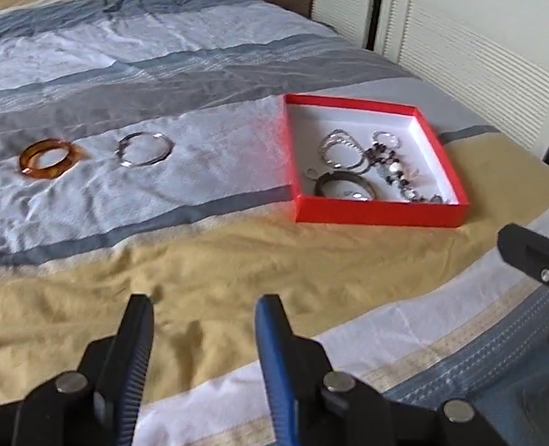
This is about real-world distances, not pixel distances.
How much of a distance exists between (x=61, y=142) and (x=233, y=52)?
0.426 m

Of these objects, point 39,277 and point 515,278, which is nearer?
point 39,277

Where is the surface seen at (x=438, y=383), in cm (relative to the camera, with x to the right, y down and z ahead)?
(13.8, 13.0, 29.7)

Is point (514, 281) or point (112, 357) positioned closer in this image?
point (112, 357)

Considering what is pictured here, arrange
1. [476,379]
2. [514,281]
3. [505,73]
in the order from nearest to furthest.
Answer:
[476,379] < [514,281] < [505,73]

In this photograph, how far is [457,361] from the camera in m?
0.312

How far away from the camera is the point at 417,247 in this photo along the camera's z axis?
1.377ft

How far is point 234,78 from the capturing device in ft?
2.157

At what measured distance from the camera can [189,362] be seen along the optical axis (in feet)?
0.982

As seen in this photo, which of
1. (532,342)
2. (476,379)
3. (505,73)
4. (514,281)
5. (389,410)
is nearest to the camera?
(389,410)

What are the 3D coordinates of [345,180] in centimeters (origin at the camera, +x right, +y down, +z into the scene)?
(8.7, -5.0, 49.0)

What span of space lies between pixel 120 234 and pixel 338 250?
217 mm

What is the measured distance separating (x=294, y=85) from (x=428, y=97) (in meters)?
0.261

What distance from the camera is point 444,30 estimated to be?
1297 millimetres

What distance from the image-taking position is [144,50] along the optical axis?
2.438 ft

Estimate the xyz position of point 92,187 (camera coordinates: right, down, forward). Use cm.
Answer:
(-20.4, -3.9, 42.5)

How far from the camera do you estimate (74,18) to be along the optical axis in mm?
916

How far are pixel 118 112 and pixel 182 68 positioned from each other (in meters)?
0.186

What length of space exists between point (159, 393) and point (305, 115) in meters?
0.421

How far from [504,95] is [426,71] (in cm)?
36.4

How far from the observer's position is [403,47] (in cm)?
150.9

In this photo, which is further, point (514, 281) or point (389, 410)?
point (514, 281)

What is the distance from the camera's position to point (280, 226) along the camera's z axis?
41.9 centimetres
